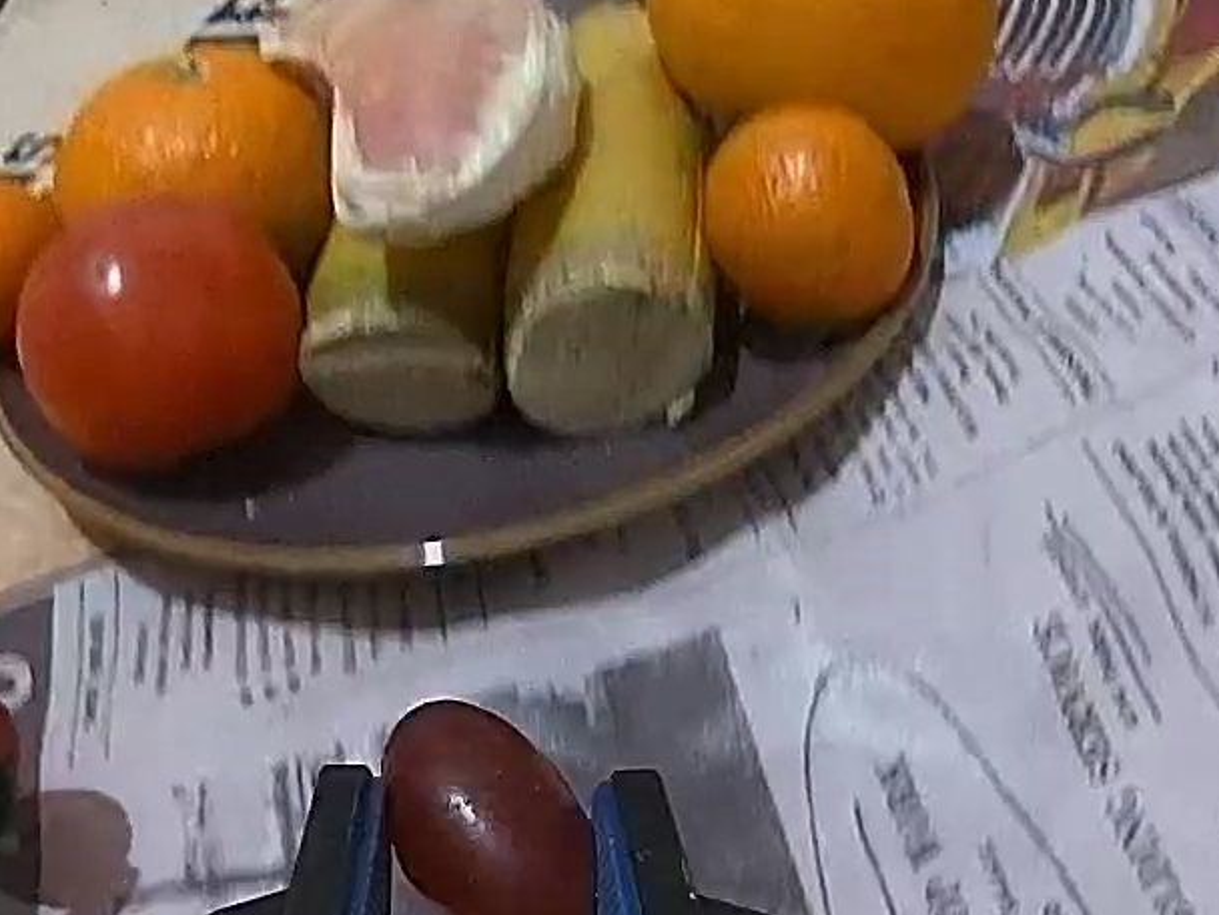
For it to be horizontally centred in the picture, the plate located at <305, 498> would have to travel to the right.
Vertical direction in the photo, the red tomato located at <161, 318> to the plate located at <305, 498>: down.
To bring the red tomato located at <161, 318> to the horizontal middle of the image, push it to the right.
